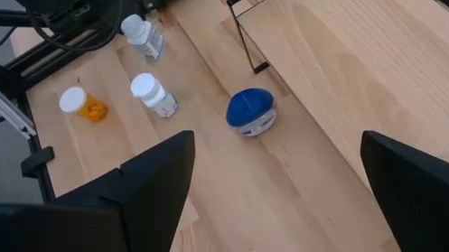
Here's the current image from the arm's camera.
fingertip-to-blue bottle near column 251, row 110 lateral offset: 1.3 cm to the left.
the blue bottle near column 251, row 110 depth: 38.6 cm.
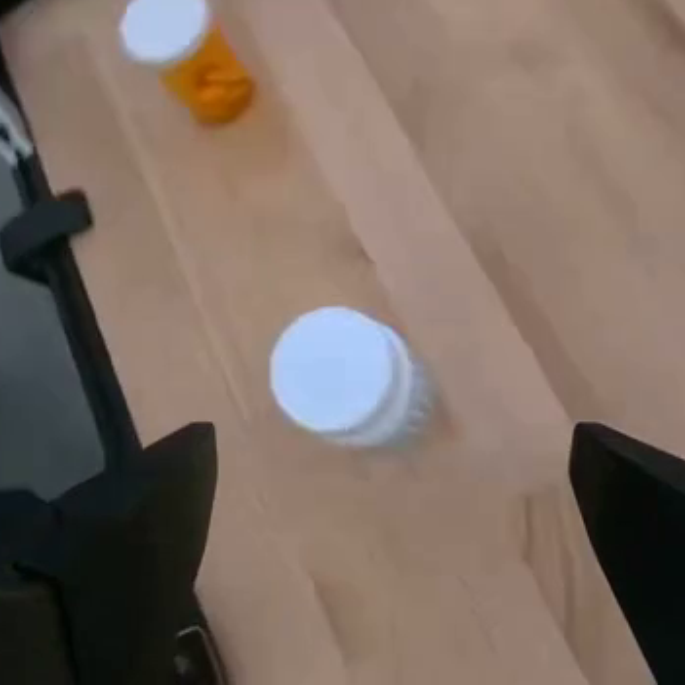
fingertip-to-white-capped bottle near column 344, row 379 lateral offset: 0.9 cm to the left.
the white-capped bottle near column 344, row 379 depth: 21.3 cm.
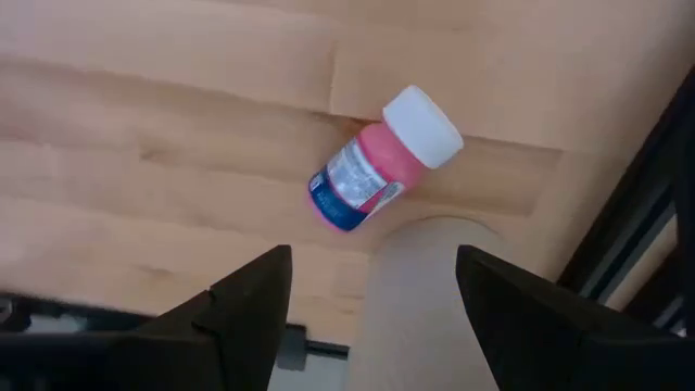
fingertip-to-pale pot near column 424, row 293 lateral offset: 2.7 cm to the right.
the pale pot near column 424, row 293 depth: 16.5 cm.
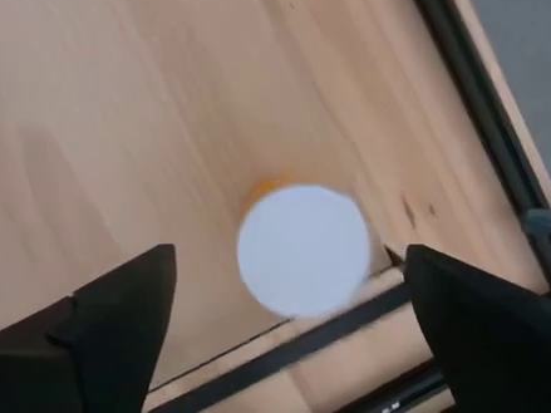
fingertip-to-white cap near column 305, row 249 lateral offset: 0.6 cm to the right.
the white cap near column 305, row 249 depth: 13.9 cm.
